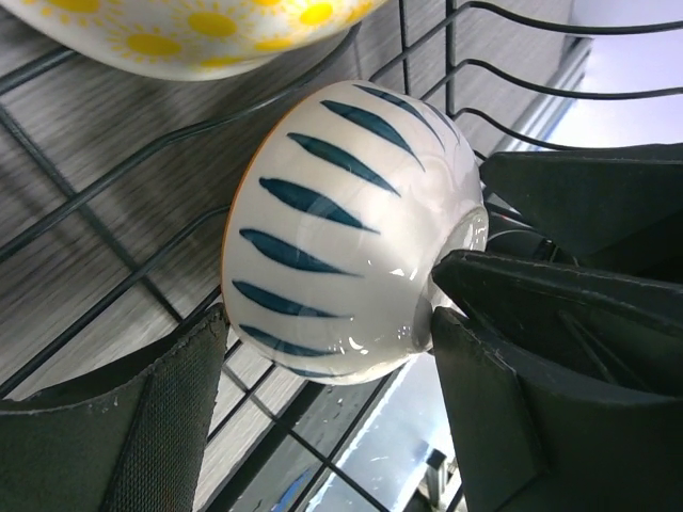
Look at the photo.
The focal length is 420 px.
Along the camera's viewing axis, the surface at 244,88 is 142 mm out.
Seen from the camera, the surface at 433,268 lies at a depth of 126 mm.
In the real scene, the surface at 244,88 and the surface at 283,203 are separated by 52 mm, point to point.
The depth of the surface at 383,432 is 439 mm.
